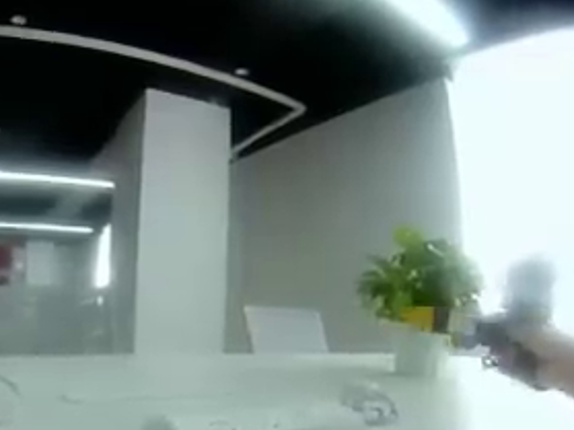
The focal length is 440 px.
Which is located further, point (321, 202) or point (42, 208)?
point (42, 208)

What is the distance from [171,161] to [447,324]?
9.394 ft

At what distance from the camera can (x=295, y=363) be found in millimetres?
1120

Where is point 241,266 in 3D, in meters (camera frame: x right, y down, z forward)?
(-0.434, 0.494, 4.134)

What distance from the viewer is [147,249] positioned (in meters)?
2.891

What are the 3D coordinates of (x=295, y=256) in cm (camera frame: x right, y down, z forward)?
(6.6, 33.2, 355.6)

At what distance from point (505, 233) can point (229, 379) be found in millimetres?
1936

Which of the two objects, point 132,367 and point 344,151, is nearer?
point 132,367

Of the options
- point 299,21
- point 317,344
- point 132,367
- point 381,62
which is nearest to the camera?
point 132,367

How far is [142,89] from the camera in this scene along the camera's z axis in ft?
10.423

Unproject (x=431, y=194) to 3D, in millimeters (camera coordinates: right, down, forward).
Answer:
(897, -170, 2623)

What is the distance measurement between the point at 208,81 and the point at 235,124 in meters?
0.676

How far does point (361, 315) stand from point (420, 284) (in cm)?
197.8

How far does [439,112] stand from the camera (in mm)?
2629

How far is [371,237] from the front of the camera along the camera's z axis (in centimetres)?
296.6

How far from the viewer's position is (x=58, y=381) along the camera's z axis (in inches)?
23.59

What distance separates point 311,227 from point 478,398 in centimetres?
277.8

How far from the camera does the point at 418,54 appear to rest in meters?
2.738

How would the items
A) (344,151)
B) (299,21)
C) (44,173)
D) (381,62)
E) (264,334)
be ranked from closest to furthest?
1. (264,334)
2. (299,21)
3. (381,62)
4. (344,151)
5. (44,173)

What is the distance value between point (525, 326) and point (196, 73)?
3022 millimetres

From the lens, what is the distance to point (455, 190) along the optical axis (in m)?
2.481

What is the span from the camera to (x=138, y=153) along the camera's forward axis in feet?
10.050

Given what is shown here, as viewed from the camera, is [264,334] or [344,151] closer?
[264,334]
